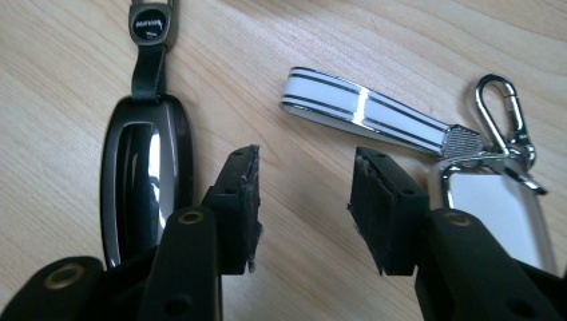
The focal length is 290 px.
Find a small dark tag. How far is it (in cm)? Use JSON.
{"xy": [150, 24], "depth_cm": 13.3}
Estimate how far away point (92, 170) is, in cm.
13.7
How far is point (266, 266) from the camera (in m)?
0.13
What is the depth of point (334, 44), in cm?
13.9
